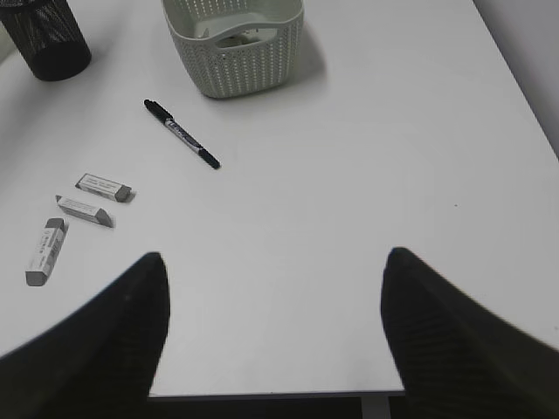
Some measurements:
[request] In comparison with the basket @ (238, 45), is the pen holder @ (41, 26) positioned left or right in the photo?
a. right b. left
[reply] b. left
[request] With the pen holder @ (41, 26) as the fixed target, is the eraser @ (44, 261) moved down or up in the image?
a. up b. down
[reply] a. up
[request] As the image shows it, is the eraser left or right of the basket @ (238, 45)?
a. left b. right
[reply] a. left
